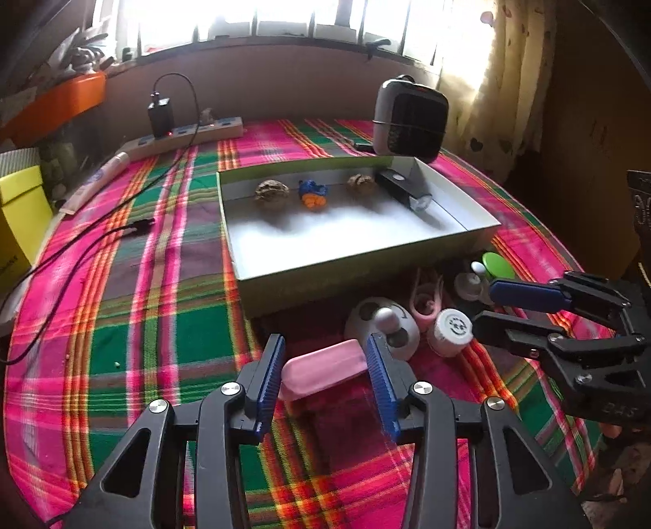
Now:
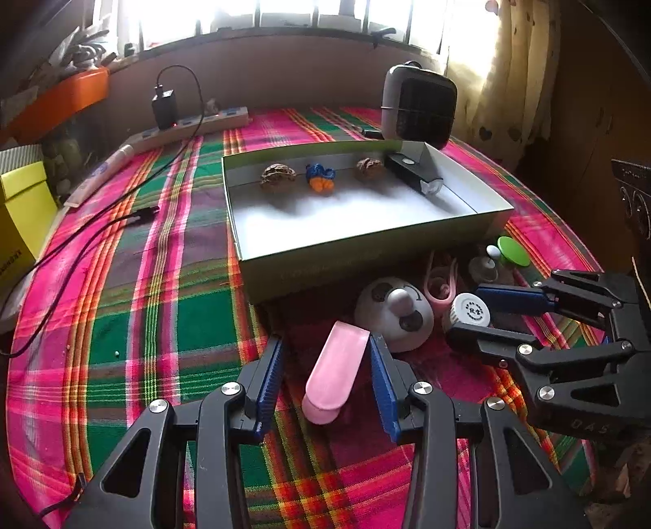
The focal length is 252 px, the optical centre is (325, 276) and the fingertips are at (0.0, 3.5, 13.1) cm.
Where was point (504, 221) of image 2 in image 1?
[491, 235]
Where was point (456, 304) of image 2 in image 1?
[440, 320]
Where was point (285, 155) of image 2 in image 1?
[279, 170]
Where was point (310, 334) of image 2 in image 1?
[303, 348]
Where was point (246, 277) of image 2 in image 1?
[242, 294]
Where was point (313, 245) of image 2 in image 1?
[306, 265]
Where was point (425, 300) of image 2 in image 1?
[410, 317]
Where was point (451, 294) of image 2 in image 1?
[435, 310]
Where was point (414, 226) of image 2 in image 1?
[402, 245]
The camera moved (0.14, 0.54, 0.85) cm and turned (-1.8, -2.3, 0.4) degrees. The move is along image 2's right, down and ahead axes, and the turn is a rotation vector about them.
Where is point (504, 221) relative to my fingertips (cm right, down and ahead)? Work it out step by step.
Match in image 1: (491, 235)
Lens distortion: too large to triangulate
Depth by eye ≈ 19.2 cm
Right of the camera ≈ 17.1 cm
Down from the camera ≈ -5.3 cm
Offset = (right, down, depth) − fingertips = (17.1, -5.3, 19.2) − (0.0, 3.5, 13.1) = (17.1, -8.8, 6.1) cm
Between the fingers? no
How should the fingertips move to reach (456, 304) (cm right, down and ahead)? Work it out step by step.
Match in image 1: (440, 320)
Lens distortion: too large to triangulate
Depth by eye ≈ 12.9 cm
Right of the camera ≈ 7.5 cm
Down from the camera ≈ 1.6 cm
Offset = (right, down, depth) − fingertips = (7.5, 1.6, 12.9) − (0.0, 3.5, 13.1) = (7.5, -1.9, -0.2) cm
Between the fingers? no
